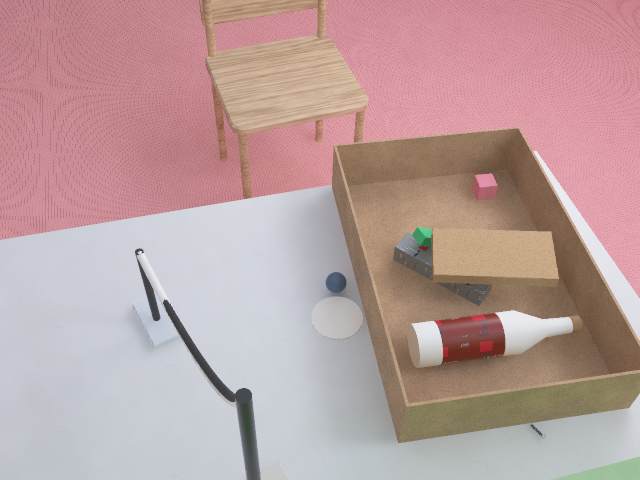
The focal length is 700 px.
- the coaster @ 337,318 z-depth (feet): 4.2
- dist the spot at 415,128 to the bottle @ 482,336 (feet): 5.7
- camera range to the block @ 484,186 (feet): 4.8
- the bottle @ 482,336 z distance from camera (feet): 3.9
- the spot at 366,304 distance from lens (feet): 4.2
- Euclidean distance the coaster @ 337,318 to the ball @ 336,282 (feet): 0.2
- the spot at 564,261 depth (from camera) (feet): 4.4
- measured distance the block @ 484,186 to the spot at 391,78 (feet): 5.5
